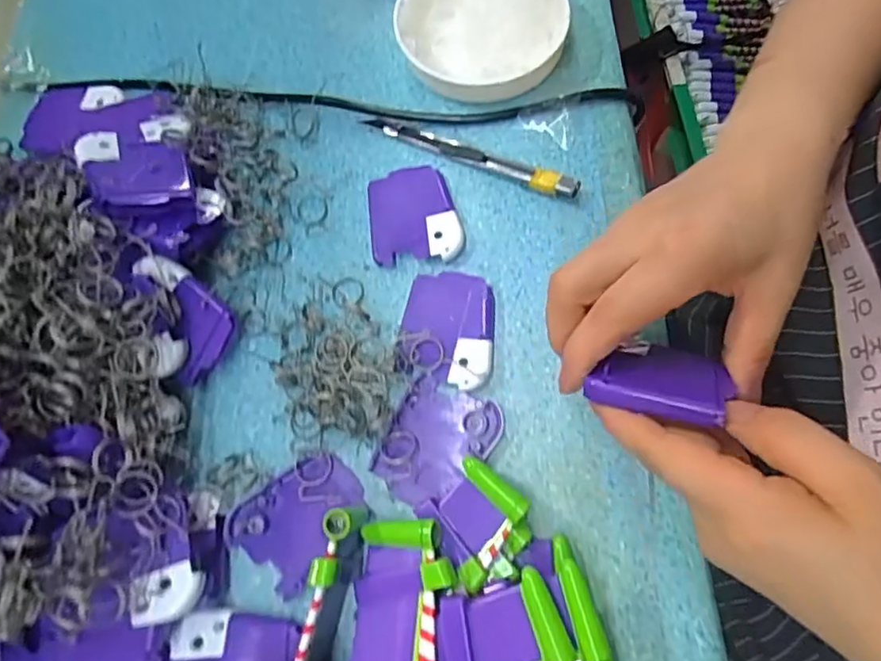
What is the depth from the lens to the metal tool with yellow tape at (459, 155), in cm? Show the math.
Edge pixels: (363, 122), (578, 192)
True size across the line of sight ≈ 13.6 cm
Size in pixels = √((578 − 363)² + (192 − 122)²) = 226 px
Focal length ≈ 610 px
Depth = focal length × true size ÷ size in pixels = 610 × 13.6 ÷ 226 = 36.7 cm
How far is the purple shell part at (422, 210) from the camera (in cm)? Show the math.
Edge pixels: (423, 166), (422, 261)
True size across the line of sight ≈ 5.5 cm
Size in pixels = √((423 − 422)² + (261 − 166)²) = 95 px
Depth = focal length × true size ÷ size in pixels = 610 × 5.5 ÷ 95 = 35.3 cm
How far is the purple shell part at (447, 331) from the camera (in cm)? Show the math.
Edge pixels: (459, 271), (459, 391)
True size across the line of sight ≈ 6.5 cm
Size in pixels = 391 − 271 = 120 px
Depth = focal length × true size ÷ size in pixels = 610 × 6.5 ÷ 120 = 33.0 cm
